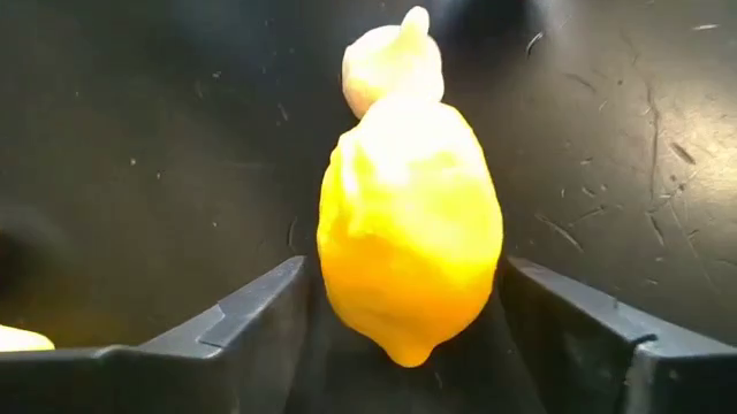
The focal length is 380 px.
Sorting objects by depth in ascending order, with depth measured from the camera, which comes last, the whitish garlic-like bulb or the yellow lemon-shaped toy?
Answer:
the whitish garlic-like bulb
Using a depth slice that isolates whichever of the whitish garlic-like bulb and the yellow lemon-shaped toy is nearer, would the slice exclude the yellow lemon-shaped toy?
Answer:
no
